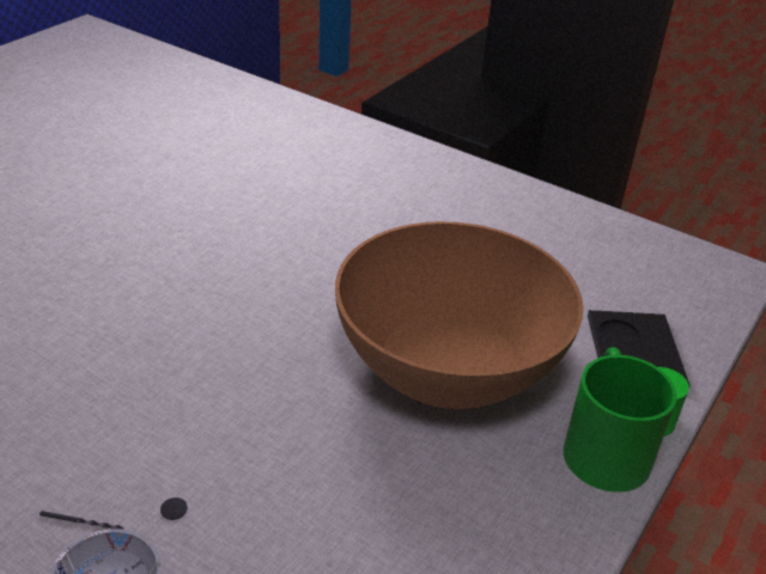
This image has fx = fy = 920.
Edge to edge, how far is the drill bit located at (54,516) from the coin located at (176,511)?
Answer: around 0.029 meters
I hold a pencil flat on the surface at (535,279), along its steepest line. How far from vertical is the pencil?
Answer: around 21°
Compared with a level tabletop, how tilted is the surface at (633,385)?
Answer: around 90°
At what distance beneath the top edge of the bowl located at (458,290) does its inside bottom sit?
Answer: around 0.081 meters
